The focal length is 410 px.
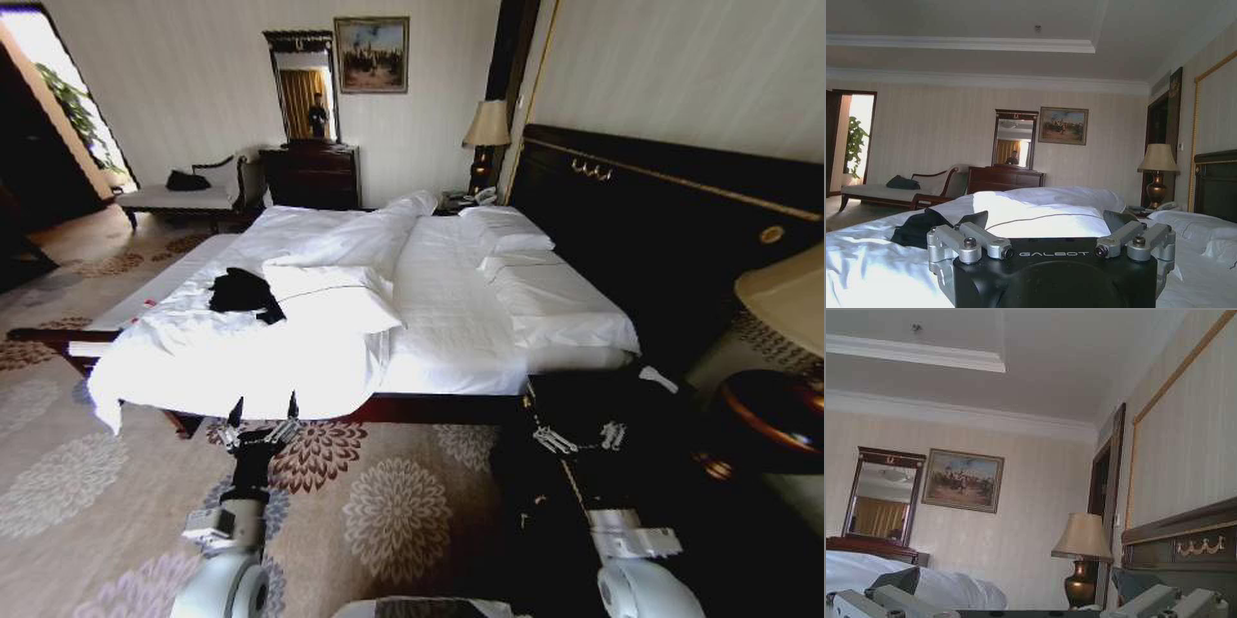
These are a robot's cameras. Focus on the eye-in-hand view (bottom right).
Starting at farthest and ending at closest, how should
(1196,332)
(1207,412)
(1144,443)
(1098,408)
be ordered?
(1098,408), (1144,443), (1196,332), (1207,412)

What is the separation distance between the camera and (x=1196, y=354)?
72.84 inches

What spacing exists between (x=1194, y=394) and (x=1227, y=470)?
1.710 ft

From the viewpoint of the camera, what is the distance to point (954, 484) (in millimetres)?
4046

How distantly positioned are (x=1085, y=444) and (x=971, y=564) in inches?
65.22

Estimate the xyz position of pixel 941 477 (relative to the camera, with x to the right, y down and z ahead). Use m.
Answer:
(-0.909, 0.136, 4.058)

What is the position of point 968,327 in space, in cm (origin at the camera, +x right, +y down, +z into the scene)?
(-46.7, -100.4, 301.5)

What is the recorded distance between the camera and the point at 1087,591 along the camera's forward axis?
2.617 metres

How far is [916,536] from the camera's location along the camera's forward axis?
12.839ft

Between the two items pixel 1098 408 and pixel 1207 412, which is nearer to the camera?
pixel 1207 412

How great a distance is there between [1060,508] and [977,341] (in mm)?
1773

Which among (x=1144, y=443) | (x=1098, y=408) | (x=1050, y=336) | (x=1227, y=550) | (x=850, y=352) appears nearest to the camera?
(x=1227, y=550)

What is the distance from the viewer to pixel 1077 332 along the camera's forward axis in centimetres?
274.6

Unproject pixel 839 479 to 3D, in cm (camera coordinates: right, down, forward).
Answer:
(-196.1, 15.7, 401.1)

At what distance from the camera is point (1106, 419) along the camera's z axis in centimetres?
378.4

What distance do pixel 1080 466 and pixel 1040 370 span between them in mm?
1215

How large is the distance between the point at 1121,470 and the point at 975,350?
1.505 meters

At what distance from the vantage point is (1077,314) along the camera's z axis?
2.562 metres

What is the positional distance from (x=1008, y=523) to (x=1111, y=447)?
1.330 metres

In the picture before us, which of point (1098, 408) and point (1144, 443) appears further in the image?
point (1098, 408)

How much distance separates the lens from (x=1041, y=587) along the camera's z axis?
3844 millimetres

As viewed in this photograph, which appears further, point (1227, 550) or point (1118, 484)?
point (1118, 484)

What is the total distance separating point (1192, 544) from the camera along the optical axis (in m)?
1.464
